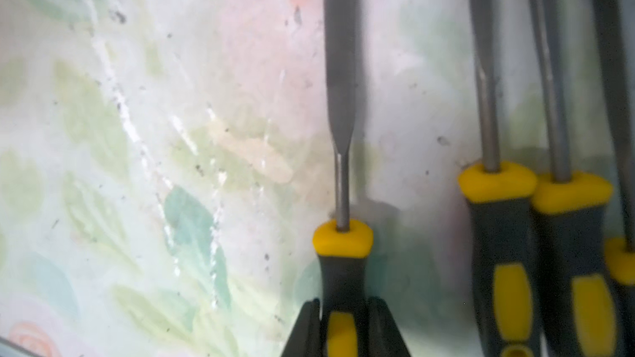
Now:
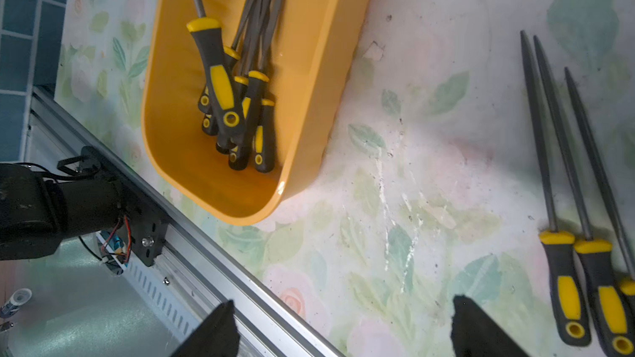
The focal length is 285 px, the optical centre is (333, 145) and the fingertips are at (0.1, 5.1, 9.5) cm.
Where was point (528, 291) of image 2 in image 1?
[433, 282]
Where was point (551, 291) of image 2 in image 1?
[475, 283]
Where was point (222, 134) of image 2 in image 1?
out of view
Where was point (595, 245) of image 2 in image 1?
[577, 193]
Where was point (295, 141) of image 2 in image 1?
out of view
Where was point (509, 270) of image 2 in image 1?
[401, 249]
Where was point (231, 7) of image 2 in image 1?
out of view
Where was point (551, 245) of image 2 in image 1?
[486, 204]
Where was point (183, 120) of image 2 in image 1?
out of view
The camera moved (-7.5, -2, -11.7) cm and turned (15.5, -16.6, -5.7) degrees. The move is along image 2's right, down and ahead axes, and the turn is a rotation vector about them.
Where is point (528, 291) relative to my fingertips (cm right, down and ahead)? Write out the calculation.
Same point in image 1: (433, 282)
Lens distortion: small
Without the rotation = (433, 282) rotated by (-15.5, 16.6, 5.7) degrees = (552, 454)
Parallax in y = 454 - 291 = 163 px
Pixels from centre = 454 - 145 = 309 px
Depth = (focal length * move down - pixels from centre * move ahead) / parallax = (285 * (-2) - 309 * (-11.7)) / 163 = (-570 - (-3615.3)) / 163 = 3045.3 / 163 = 18.7 cm
Right of the camera ≈ 12.8 cm
Down from the camera ≈ 8.9 cm
From the fingertips = (right, down, depth) - fingertips = (12.8, 8.9, 18.7) - (0.1, 5.1, 9.5) = (12.7, 3.8, 9.2) cm
Would the fingertips close on that exact spot? no
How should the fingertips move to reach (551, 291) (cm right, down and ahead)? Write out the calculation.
Same point in image 1: (475, 283)
Lens distortion: small
Without the rotation = (475, 283) rotated by (-15.5, 16.6, 5.7) degrees = (628, 480)
Parallax in y = 480 - 291 = 189 px
Pixels from centre = 480 - 145 = 335 px
Depth = (focal length * move down - pixels from centre * move ahead) / parallax = (285 * (-2) - 335 * (-11.7)) / 189 = (-570 - (-3919.5)) / 189 = 3349.5 / 189 = 17.7 cm
Right of the camera ≈ 13.5 cm
Down from the camera ≈ 8.4 cm
From the fingertips = (right, down, depth) - fingertips = (13.5, 8.4, 17.7) - (0.1, 5.1, 9.5) = (13.4, 3.3, 8.2) cm
Would the fingertips close on that exact spot? no
